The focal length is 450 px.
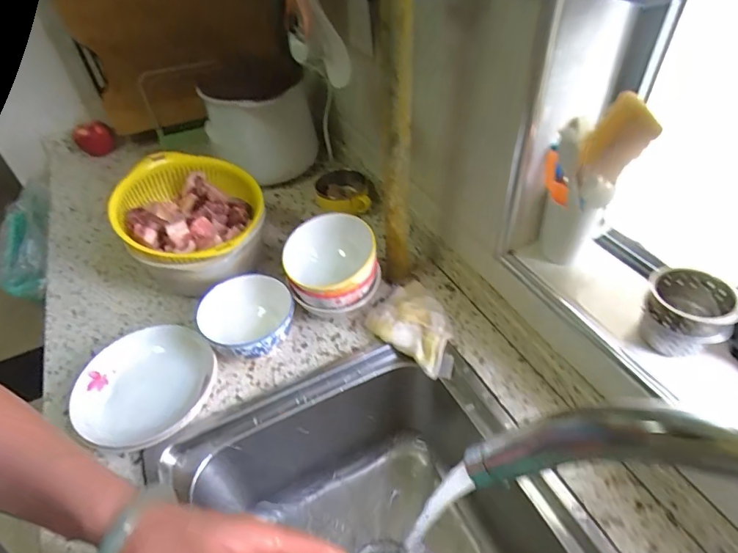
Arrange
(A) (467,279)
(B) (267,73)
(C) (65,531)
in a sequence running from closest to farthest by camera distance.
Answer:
(C) (65,531) → (A) (467,279) → (B) (267,73)

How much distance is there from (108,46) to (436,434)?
95.9 centimetres

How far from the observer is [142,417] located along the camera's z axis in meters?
0.57

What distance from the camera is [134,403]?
0.58 m

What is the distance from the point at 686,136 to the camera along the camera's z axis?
0.59 metres

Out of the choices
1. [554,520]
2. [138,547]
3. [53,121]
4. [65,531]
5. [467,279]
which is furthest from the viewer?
[53,121]

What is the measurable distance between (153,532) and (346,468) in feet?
1.52

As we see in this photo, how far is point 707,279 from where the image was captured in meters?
0.45

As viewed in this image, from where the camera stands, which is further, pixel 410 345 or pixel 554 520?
pixel 410 345

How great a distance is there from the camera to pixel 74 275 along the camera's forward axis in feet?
2.50

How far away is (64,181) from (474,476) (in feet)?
3.48

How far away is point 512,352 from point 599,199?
0.736 ft

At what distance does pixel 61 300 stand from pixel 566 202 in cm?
75.1

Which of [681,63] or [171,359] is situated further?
[171,359]

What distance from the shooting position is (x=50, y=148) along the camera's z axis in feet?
3.44

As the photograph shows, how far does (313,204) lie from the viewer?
858 mm

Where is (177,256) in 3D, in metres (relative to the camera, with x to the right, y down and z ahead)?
(-0.262, -0.028, 0.616)

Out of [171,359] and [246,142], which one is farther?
[246,142]

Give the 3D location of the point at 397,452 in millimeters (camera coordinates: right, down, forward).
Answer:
(44, 276, 706)

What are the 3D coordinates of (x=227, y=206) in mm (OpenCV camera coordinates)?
(-225, -111, 714)

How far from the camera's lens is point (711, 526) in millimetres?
411

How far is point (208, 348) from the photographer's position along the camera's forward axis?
592 mm

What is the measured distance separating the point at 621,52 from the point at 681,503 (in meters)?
0.46
